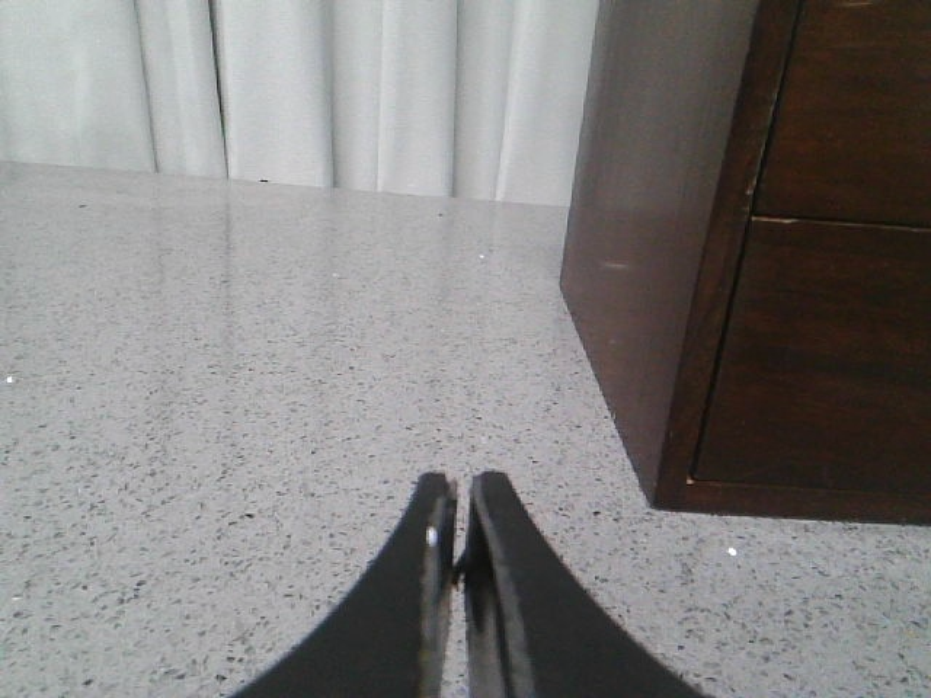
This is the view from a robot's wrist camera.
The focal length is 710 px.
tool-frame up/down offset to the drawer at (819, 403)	4.5 centimeters down
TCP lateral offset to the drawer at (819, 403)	12.6 centimeters right
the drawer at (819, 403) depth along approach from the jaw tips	12.8 centimeters
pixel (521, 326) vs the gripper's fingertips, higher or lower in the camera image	higher
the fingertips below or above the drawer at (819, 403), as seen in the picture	below
